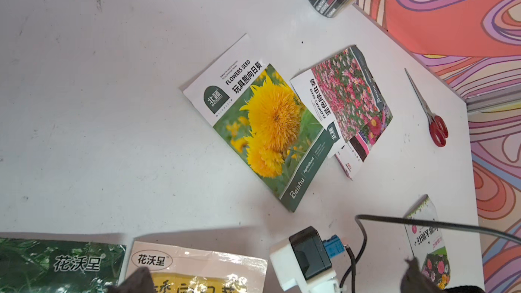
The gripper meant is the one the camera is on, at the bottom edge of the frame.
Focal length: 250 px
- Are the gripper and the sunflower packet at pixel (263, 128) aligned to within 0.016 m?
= No
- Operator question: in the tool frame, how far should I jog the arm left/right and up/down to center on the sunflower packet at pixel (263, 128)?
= 0.012 m to the left; 0.032 m down
